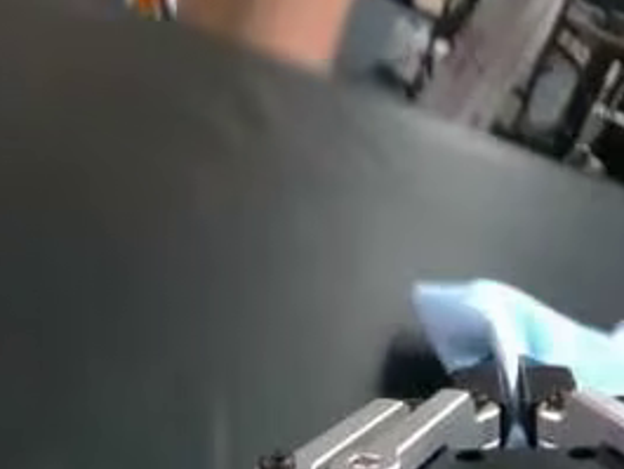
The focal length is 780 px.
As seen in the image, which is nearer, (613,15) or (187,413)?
(187,413)

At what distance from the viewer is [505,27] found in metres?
2.42

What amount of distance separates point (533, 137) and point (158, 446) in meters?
2.33

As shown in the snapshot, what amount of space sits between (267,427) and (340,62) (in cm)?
360.2

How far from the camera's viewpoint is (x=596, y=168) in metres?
3.68

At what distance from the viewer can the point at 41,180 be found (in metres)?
0.31

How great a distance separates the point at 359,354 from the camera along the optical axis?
278mm

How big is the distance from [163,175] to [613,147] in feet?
12.52

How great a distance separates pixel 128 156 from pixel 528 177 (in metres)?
0.27

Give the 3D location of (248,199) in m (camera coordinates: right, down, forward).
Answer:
(-0.026, -0.016, 0.354)

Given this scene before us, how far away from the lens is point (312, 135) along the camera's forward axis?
0.45m

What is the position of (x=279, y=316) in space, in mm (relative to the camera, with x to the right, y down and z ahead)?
(-10, 29, 284)

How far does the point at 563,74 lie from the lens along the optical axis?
253.0 centimetres

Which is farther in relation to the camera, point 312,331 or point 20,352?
point 312,331

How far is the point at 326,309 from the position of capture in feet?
0.97

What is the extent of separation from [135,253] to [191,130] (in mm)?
121

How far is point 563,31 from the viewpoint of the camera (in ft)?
7.67

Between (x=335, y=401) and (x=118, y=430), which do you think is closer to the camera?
(x=118, y=430)

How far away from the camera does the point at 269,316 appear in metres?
0.28

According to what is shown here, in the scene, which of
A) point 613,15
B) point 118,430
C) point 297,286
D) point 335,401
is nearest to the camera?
point 118,430

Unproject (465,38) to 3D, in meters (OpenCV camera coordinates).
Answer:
(0.575, -0.739, 2.847)

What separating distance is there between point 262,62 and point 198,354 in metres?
0.32

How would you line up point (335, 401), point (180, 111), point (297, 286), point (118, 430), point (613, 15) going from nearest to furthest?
1. point (118, 430)
2. point (335, 401)
3. point (297, 286)
4. point (180, 111)
5. point (613, 15)
